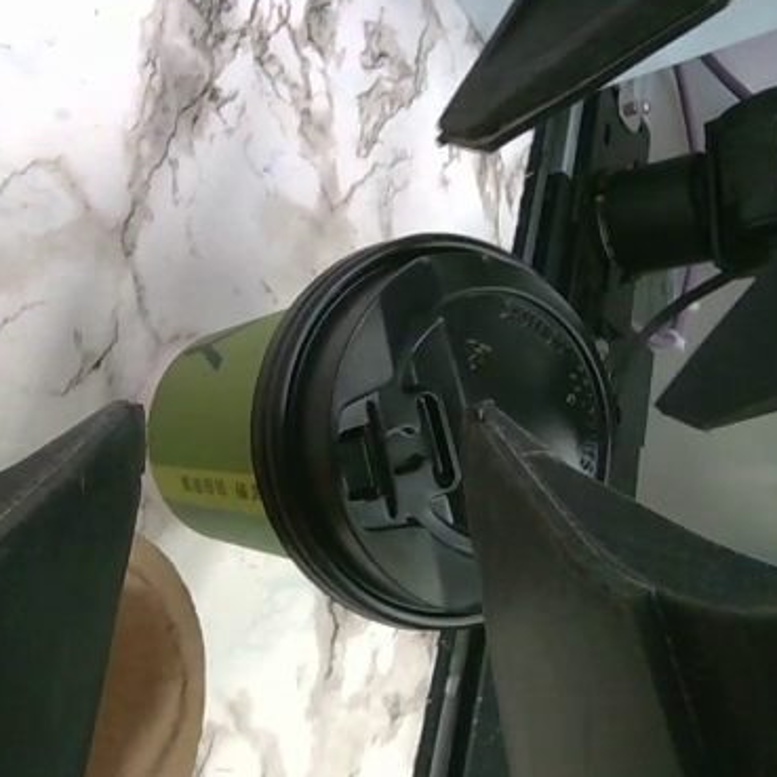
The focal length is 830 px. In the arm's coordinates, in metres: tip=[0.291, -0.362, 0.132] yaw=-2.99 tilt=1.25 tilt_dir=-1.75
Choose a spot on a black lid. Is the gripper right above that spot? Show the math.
Black lid: at (422, 329)
Going straight down, the gripper lands at: (21, 456)
Gap right in the image: about 0.034 m
Gap up in the image: about 0.022 m
Image right, in the arm's axes = (cos(yaw), sin(yaw)) = (cos(-2.99), sin(-2.99)) = (-0.989, -0.151)
Image up, in the arm's axes = (-sin(yaw), cos(yaw)) = (0.151, -0.989)
Move = gap right * image right + gap up * image up = 0.034 * (-0.989, -0.151) + 0.022 * (0.151, -0.989) = (-0.030, -0.027) m
New position = tip + move = (0.291, -0.362) + (-0.030, -0.027) = (0.261, -0.389) m
Distance to move = sqrt((-0.030)^2 + (-0.027)^2) = 0.040 m
Lined up (within 0.02 m)? 0.040 >= 0.02, so no
